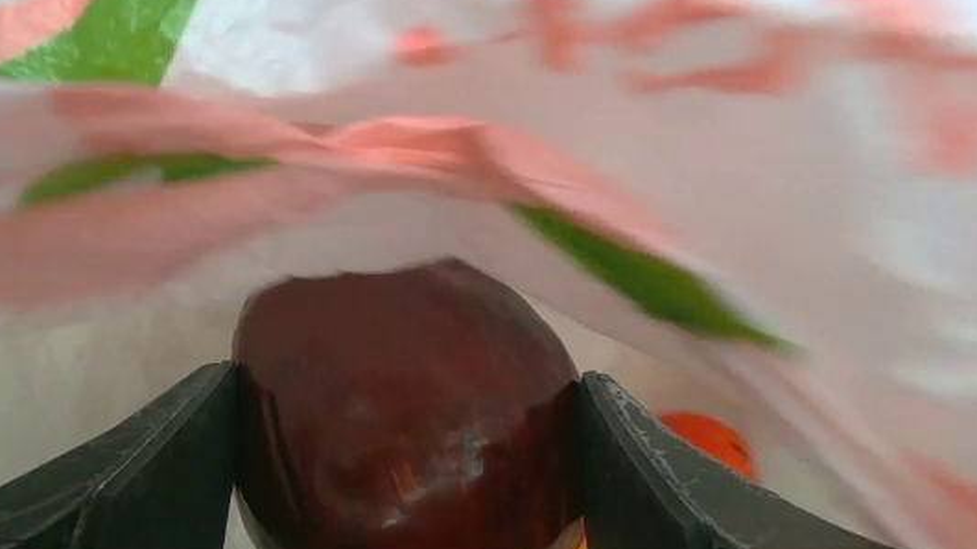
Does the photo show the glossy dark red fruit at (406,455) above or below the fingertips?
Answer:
below
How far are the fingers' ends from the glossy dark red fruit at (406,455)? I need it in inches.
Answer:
roughly 1.3 inches
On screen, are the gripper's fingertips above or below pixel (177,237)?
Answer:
below
